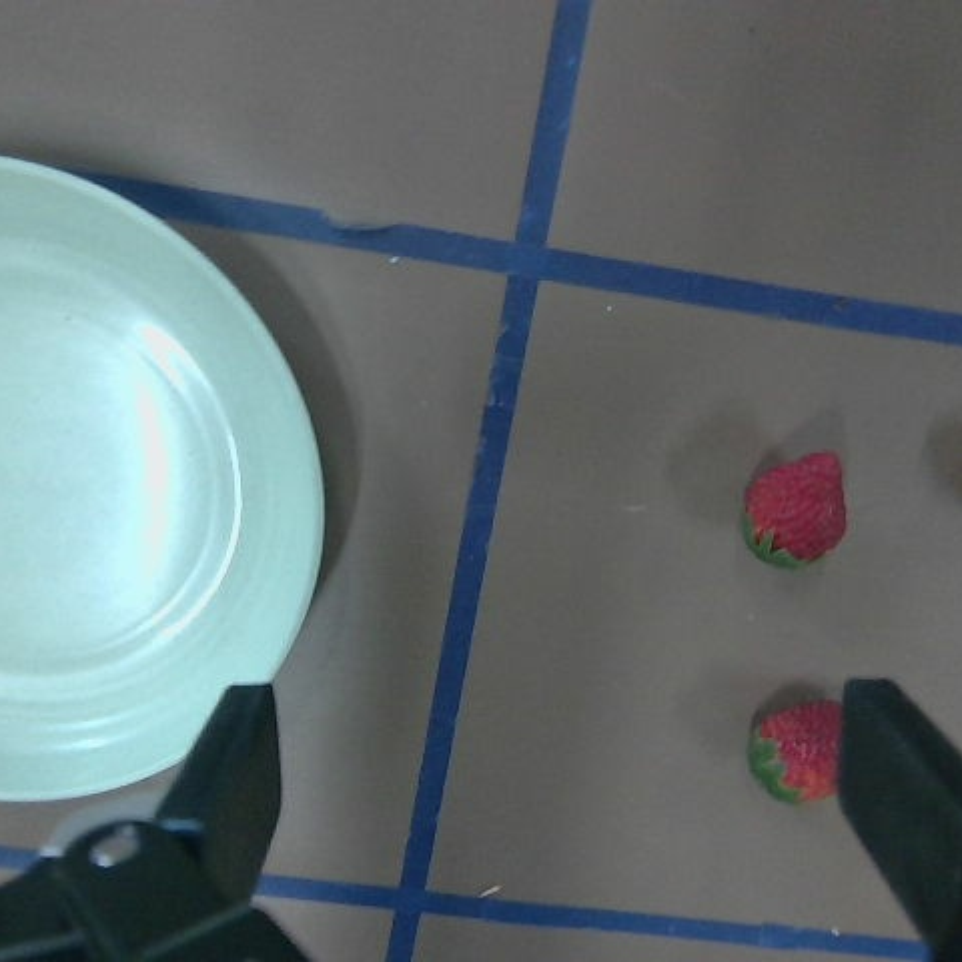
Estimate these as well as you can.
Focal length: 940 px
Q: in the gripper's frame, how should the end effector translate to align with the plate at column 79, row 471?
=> It needs 14.2cm left and 1.3cm up.
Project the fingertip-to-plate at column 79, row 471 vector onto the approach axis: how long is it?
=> Something like 13.5cm.
